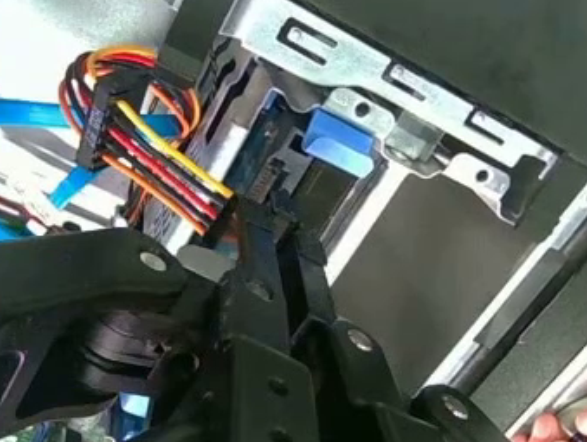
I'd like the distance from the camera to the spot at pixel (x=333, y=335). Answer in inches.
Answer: 4.9
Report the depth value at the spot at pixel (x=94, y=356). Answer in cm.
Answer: 10.5
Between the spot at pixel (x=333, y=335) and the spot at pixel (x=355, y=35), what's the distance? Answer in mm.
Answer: 62
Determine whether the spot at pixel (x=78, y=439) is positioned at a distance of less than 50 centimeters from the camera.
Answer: yep
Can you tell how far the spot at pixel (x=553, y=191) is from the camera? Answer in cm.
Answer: 16.9
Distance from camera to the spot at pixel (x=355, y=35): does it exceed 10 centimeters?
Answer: yep
